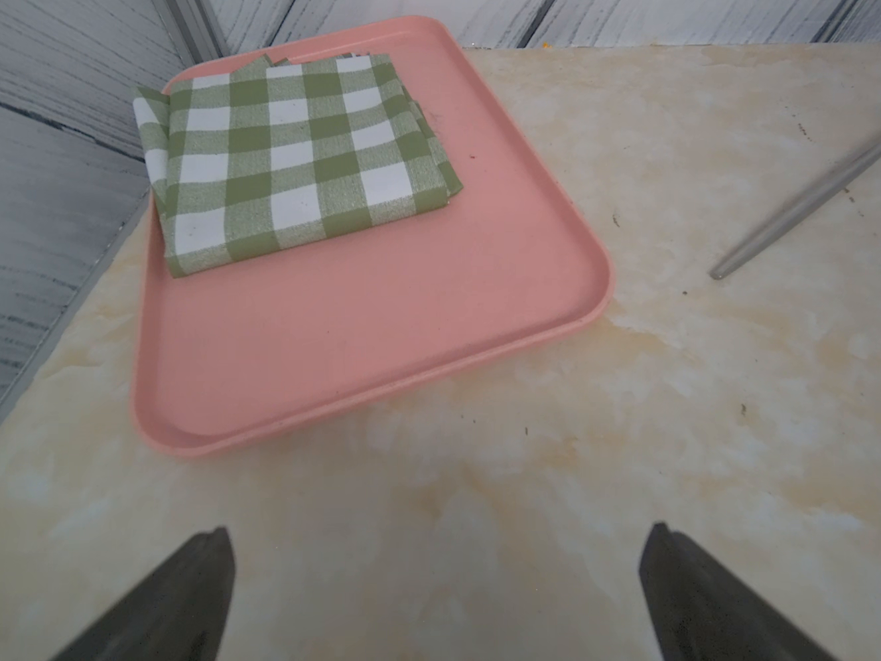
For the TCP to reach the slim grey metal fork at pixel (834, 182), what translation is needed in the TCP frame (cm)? right by 22, up by 3 and forward by 17
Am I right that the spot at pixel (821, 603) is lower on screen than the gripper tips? yes
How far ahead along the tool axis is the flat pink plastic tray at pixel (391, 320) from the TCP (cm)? 12
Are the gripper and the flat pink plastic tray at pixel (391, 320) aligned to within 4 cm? yes
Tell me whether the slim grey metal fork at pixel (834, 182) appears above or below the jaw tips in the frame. above
